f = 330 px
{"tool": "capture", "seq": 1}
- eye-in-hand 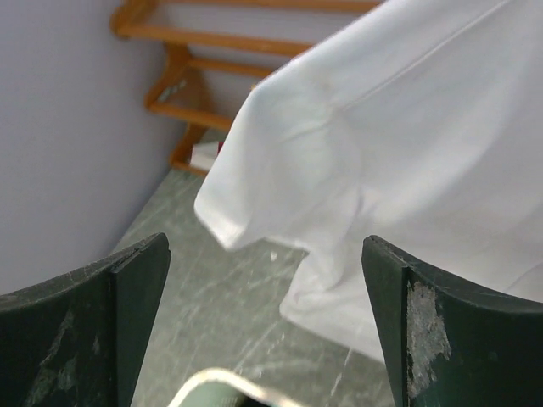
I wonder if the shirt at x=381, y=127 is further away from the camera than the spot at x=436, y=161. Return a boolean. false
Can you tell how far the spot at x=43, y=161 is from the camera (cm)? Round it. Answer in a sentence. From the viewpoint of this photo, the spot at x=43, y=161 is 54 cm away.
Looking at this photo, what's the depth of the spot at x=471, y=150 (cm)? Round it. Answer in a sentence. Measured from the camera, the spot at x=471, y=150 is 23 cm away.
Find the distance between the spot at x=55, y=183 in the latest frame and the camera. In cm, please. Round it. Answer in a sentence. The depth at the spot at x=55, y=183 in the latest frame is 57 cm.
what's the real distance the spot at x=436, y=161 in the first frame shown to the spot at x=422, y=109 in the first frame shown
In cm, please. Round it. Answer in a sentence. The distance of the spot at x=436, y=161 in the first frame shown from the spot at x=422, y=109 in the first frame shown is about 6 cm.
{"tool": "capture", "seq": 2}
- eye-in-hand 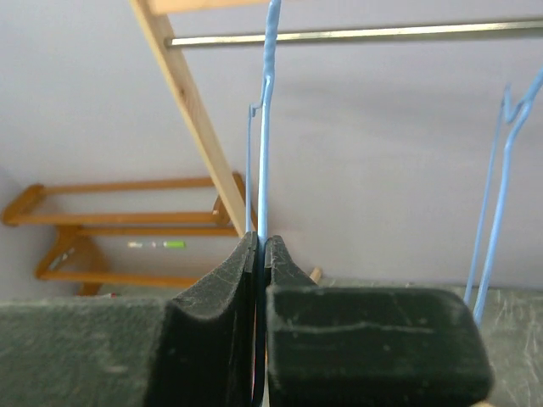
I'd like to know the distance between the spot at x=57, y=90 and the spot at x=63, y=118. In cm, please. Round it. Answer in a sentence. The real-world distance between the spot at x=57, y=90 and the spot at x=63, y=118 is approximately 5 cm.
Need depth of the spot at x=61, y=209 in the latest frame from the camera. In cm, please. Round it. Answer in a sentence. The spot at x=61, y=209 in the latest frame has a depth from the camera of 75 cm.
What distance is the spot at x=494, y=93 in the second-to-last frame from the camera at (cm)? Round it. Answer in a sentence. The depth of the spot at x=494, y=93 in the second-to-last frame is 19 cm.
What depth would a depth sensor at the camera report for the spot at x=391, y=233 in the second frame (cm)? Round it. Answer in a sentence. From the look of it, the spot at x=391, y=233 in the second frame is 60 cm from the camera.
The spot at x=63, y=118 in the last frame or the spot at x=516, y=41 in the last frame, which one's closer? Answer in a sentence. Out of the spot at x=516, y=41 in the last frame and the spot at x=63, y=118 in the last frame, closest to the camera is the spot at x=516, y=41 in the last frame.
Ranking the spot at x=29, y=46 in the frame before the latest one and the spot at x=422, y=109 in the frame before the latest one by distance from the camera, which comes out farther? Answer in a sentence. Of the spot at x=29, y=46 in the frame before the latest one and the spot at x=422, y=109 in the frame before the latest one, the more remote from the camera is the spot at x=29, y=46 in the frame before the latest one.
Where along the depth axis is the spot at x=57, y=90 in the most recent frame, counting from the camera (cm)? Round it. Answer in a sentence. Seen from the camera, the spot at x=57, y=90 in the most recent frame lies at a depth of 54 cm.
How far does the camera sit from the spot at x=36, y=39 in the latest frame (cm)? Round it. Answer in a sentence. The spot at x=36, y=39 in the latest frame lies at roughly 48 cm from the camera.
